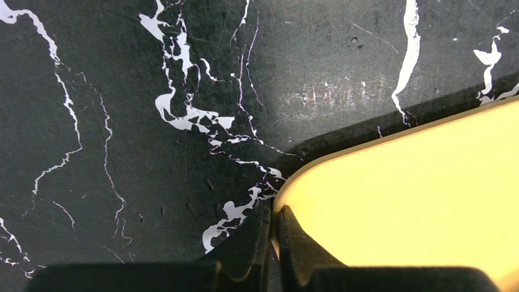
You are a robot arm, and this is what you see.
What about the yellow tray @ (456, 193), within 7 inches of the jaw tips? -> yes
